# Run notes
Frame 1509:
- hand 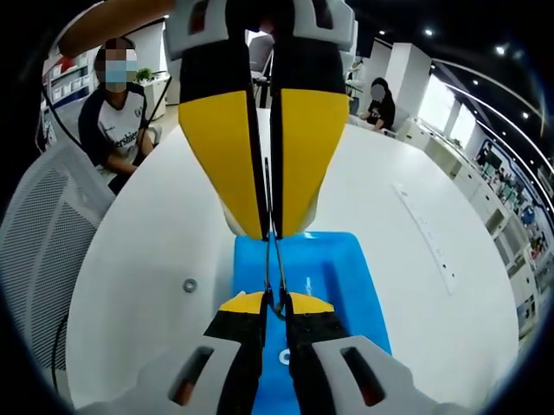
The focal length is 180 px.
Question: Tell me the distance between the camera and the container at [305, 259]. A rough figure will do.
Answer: Depth: 200 mm.

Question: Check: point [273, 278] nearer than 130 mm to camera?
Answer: No

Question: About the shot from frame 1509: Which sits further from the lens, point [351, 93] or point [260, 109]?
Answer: Point [351, 93] is more distant.

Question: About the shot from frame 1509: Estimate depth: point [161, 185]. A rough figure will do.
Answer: Estimated at 262 mm.

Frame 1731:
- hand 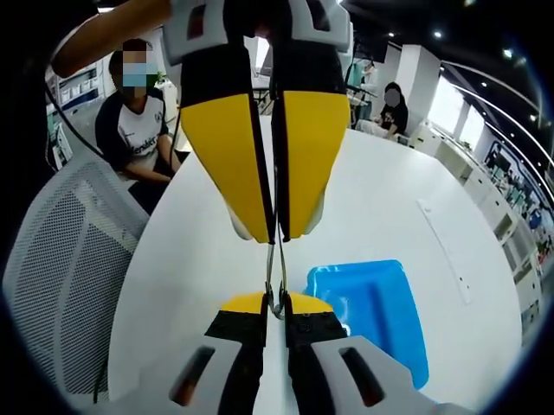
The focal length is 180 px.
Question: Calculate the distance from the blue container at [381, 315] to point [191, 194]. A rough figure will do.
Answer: It comes to 346 mm.

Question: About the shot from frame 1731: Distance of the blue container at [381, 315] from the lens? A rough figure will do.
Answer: That's 179 mm.

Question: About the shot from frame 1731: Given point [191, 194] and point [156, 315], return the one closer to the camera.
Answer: The nearer one is point [156, 315].

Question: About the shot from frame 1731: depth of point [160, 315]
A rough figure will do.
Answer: 152 mm.

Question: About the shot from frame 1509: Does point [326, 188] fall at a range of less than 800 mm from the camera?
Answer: Yes

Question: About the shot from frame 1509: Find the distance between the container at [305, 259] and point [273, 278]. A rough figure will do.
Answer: ~42 mm

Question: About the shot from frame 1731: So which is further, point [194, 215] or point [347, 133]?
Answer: That would be point [347, 133].

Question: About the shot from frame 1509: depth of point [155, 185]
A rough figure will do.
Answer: Looks like 260 mm.

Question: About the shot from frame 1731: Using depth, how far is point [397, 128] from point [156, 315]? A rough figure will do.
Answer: Somewhere around 2452 mm.

